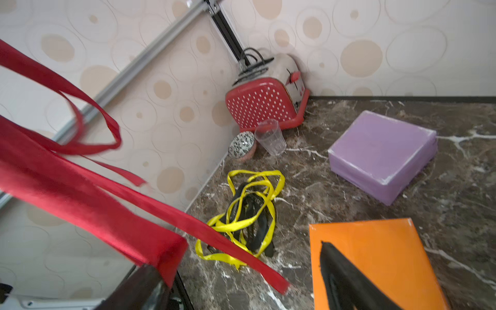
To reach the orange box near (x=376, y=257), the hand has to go right.
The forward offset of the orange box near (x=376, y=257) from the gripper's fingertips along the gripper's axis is 87 mm.
